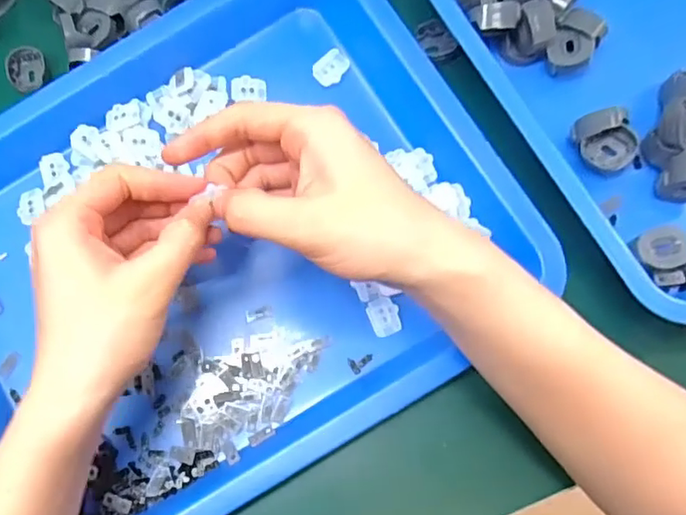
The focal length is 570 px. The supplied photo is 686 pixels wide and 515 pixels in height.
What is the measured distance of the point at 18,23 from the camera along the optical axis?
39.2 centimetres

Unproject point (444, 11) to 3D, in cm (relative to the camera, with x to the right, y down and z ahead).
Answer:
(5.6, -14.5, 38.8)

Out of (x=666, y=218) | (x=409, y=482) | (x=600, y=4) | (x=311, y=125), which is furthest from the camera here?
(x=600, y=4)

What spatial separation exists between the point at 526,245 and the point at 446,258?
10.5 cm

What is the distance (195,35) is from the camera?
37.9cm

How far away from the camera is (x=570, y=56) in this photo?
0.396 m

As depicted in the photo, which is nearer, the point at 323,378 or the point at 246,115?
the point at 246,115

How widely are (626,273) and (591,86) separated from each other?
14.7cm

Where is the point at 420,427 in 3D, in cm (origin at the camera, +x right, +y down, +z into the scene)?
(4.1, 9.7, 32.2)

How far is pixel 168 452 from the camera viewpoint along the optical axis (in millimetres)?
298

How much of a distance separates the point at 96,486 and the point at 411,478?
177 millimetres

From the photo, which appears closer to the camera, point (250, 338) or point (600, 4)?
point (250, 338)

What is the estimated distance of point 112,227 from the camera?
26.4 centimetres

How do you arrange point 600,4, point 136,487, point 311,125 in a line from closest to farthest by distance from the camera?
1. point 311,125
2. point 136,487
3. point 600,4

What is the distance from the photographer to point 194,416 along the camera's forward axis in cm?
30.6

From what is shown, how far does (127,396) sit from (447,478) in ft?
0.616

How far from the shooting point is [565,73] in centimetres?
40.4

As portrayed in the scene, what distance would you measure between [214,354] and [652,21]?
0.358 meters

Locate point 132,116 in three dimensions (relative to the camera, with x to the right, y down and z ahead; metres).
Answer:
(-0.132, -0.085, 0.349)

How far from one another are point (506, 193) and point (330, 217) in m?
0.137

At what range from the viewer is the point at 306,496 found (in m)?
0.309

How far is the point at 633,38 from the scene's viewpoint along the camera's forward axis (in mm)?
438
